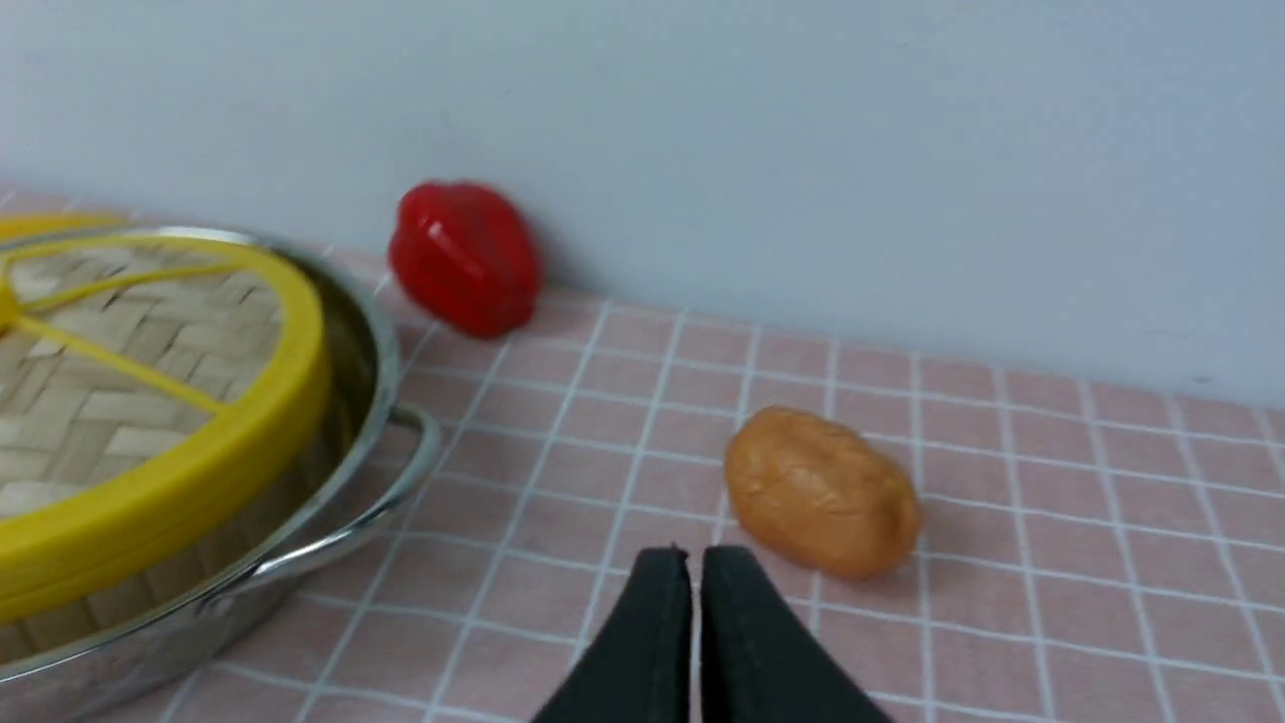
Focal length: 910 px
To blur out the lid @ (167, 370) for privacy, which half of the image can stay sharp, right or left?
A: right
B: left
A
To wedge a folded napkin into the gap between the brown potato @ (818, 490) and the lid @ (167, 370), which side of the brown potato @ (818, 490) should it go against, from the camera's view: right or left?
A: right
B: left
B
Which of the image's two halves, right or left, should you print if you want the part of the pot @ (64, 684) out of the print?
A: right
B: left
A
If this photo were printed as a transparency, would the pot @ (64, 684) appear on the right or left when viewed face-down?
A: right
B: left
A
